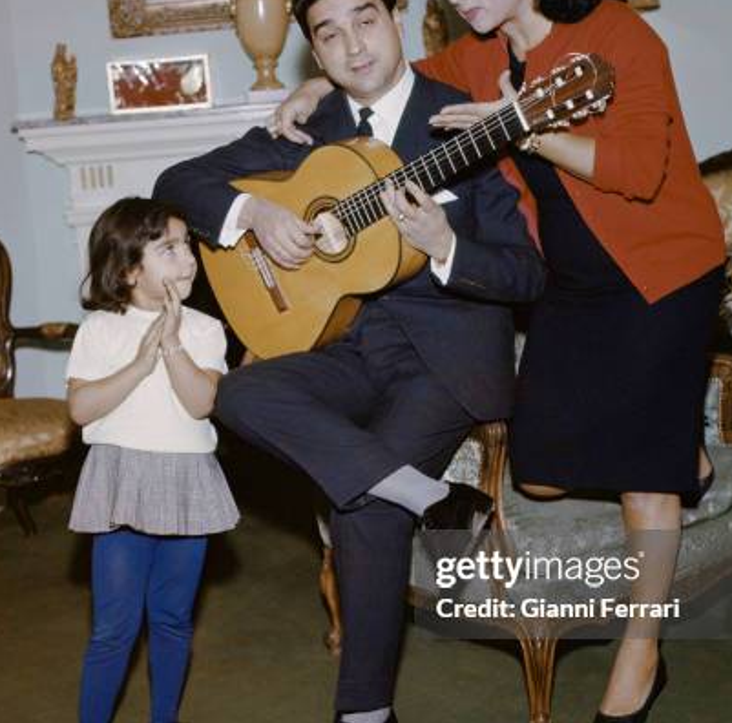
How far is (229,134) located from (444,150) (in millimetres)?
2126

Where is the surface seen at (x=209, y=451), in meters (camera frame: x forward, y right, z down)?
(2.75, -0.30, 0.18)

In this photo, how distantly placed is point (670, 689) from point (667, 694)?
26mm

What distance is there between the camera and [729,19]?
4.60 m

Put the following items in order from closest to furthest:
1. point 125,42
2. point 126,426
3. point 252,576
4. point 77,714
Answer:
point 126,426 → point 77,714 → point 252,576 → point 125,42

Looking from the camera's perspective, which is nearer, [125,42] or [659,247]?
[659,247]

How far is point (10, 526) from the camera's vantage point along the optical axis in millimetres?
4604

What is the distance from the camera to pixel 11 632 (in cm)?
368

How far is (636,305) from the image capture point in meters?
2.79

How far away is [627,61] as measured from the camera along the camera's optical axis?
2.67 m

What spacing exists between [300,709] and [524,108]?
142 cm

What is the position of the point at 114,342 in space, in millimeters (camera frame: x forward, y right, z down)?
(2678, -476, -36)

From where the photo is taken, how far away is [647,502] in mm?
2934

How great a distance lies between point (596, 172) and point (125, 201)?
34.8 inches

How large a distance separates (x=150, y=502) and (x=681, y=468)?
41.7 inches

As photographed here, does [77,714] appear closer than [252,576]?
Yes

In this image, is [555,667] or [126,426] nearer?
[126,426]

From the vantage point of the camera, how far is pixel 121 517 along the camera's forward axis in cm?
263

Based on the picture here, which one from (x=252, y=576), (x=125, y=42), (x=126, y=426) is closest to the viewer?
(x=126, y=426)

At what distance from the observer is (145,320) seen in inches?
106

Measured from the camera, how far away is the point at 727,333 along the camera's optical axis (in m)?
3.62

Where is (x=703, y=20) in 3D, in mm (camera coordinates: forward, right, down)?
(4629, 1078, -1087)

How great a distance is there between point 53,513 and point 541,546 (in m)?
2.26
